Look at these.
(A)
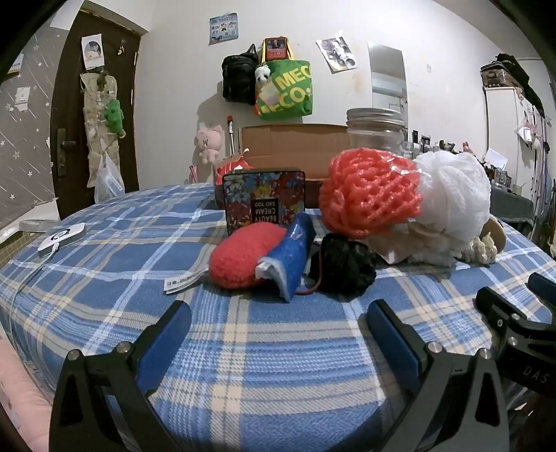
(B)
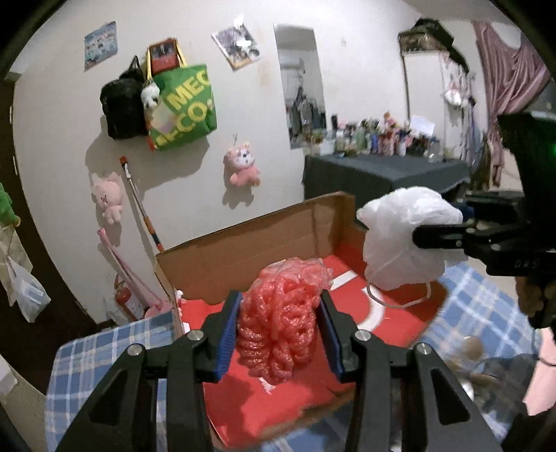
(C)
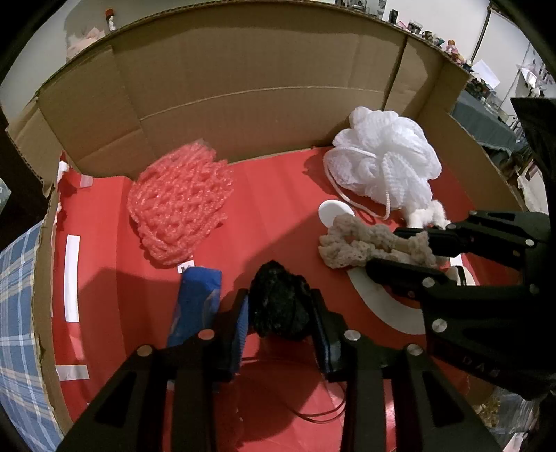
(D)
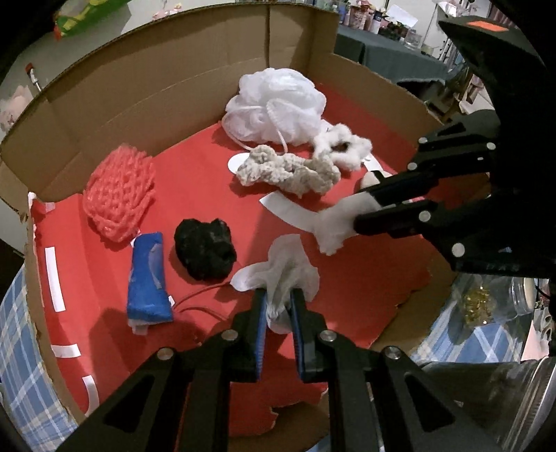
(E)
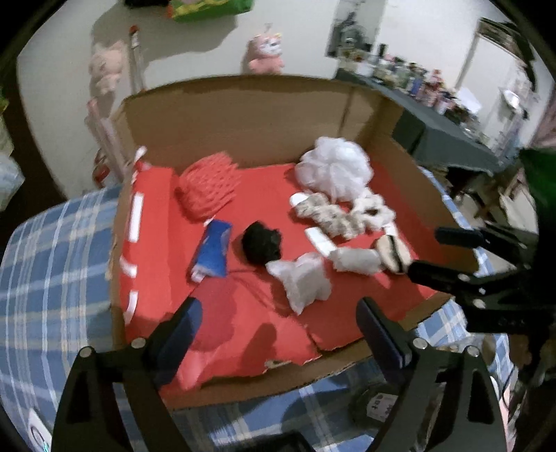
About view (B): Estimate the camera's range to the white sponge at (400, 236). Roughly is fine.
~137 millimetres
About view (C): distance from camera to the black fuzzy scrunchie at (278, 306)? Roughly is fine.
~95 millimetres
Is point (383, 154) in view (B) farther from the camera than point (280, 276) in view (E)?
Yep
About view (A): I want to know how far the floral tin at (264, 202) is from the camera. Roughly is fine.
~174 millimetres
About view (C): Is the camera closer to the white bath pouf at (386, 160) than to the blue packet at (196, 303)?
Nope
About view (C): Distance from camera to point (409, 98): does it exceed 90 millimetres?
Yep
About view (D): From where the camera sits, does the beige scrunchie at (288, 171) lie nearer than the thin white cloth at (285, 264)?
Nope
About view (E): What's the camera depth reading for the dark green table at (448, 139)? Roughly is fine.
~620 millimetres
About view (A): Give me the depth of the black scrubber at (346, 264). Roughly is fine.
~118 millimetres
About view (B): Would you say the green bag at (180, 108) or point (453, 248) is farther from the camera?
The green bag at (180, 108)
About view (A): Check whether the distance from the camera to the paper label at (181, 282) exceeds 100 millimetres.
Yep
